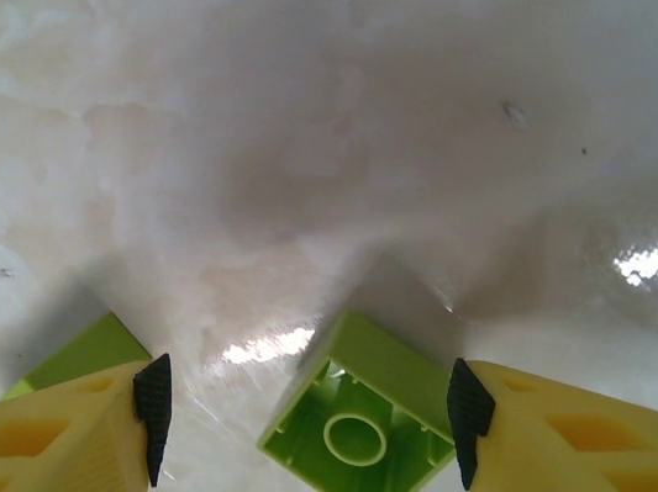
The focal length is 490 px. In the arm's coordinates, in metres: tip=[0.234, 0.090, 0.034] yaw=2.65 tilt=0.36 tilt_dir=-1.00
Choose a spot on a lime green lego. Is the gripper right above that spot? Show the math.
Lime green lego: at (361, 423)
Where the gripper would land: (326, 346)
Error right in the image ~ 0.009 m
Error up in the image ~ -0.018 m
Image right, in the arm's axes = (cos(yaw), sin(yaw)) = (cos(2.65), sin(2.65)) = (-0.882, 0.472)
Image up, in the arm's axes = (-sin(yaw), cos(yaw)) = (-0.472, -0.882)
Move = error right * image right + error up * image up = 0.009 * (-0.882, 0.472) + (-0.018) * (-0.472, -0.882) = (0.001, 0.020) m
Goal = tip + move = (0.234, 0.090) + (0.001, 0.020) = (0.235, 0.110) m
Distance to move = sqrt(0.001**2 + 0.020**2) = 0.02002 m
Lined up (within 0.02 m)? 0.02002 >= 0.02, so no
